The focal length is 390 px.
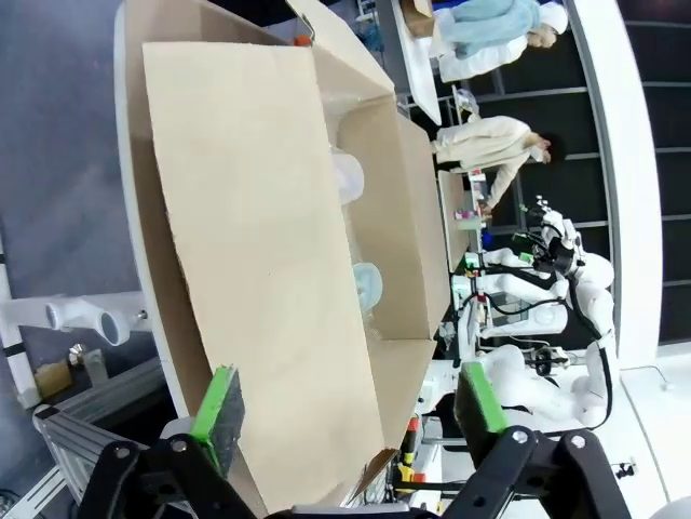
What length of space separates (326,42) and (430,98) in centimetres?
131.0

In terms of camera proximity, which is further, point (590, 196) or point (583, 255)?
point (590, 196)

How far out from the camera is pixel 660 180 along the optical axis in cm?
366.0

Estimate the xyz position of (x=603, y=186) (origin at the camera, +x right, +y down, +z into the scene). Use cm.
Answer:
(325.0, -99.2, 412.9)

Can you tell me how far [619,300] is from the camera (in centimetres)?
416.2

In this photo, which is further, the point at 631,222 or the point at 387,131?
the point at 631,222

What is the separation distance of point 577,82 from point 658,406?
12.974 feet

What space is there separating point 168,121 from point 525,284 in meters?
2.437

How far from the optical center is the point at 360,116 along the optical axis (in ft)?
1.682

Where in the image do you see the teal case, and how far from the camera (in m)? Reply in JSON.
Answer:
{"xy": [368, 288], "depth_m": 0.489}

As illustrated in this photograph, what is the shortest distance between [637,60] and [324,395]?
17.906 feet

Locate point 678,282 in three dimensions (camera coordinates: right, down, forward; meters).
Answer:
(4.405, 0.229, 3.828)

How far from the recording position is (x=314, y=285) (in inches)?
10.68

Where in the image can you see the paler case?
(348, 177)

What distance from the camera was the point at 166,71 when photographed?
0.618 ft

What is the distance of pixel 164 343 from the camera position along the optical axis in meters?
0.248

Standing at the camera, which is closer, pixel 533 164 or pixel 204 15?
pixel 204 15

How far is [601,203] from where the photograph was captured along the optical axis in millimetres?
4188

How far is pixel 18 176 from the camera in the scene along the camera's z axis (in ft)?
1.922
